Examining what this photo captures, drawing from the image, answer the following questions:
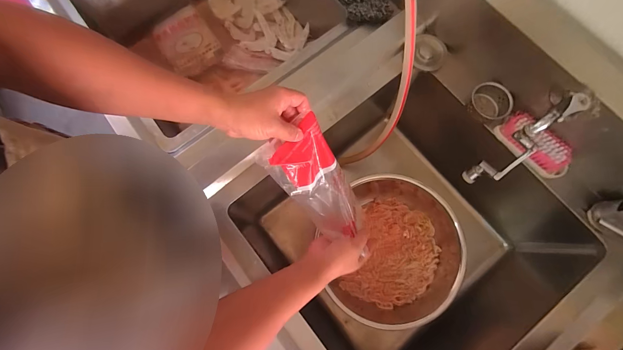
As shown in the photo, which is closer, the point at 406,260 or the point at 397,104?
the point at 397,104

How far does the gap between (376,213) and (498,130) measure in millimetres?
354

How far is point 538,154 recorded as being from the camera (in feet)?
1.720

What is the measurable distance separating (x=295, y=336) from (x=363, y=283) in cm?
31.2

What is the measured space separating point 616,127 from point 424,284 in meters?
0.494

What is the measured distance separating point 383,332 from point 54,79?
32.10 inches

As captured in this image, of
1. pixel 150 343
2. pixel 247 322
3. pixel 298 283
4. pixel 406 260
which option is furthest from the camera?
pixel 406 260

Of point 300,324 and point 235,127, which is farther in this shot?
point 300,324

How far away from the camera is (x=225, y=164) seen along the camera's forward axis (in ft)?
1.894

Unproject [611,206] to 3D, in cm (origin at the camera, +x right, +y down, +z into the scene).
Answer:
(49.7, 5.2, 47.9)

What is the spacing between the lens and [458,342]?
0.761 metres

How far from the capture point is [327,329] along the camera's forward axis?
0.777 m

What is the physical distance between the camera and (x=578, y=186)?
554 millimetres

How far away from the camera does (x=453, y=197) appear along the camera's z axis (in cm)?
81.6

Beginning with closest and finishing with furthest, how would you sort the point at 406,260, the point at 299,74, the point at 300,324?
the point at 300,324 → the point at 299,74 → the point at 406,260

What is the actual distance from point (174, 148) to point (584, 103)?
702 mm

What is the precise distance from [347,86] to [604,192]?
0.506m

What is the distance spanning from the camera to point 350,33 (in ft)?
2.116

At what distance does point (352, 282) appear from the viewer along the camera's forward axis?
2.443ft

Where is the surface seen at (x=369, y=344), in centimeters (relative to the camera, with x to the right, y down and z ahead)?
(14.9, 43.6, 74.1)

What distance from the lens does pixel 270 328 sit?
14.79 inches

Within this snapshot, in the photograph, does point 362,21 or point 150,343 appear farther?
point 362,21

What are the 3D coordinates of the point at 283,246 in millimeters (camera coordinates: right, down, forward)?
(-79, 201, 820)
